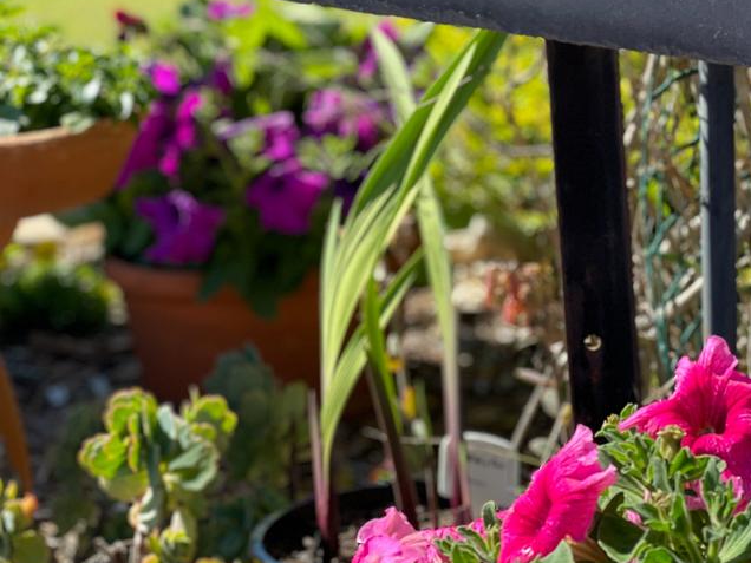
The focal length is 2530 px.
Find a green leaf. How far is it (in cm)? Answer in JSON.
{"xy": [389, 209], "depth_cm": 121.2}
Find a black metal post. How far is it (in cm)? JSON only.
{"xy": [595, 230], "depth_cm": 109.0}
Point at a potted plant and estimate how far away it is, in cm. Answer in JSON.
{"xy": [367, 322], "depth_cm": 124.3}
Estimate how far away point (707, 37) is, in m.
0.999
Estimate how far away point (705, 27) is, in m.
0.999
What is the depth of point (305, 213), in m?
1.773
